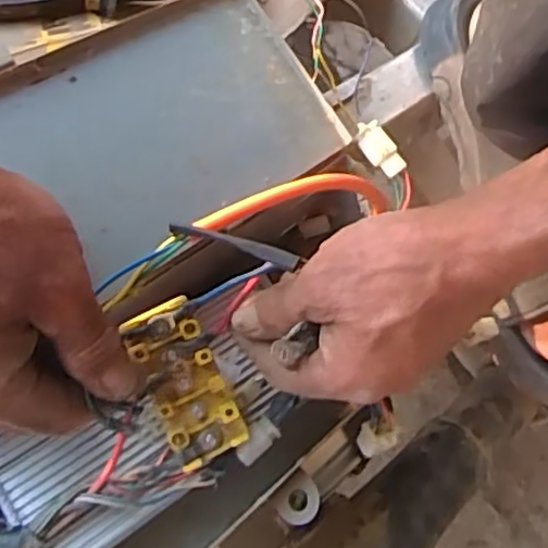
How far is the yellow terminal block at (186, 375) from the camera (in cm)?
35.4
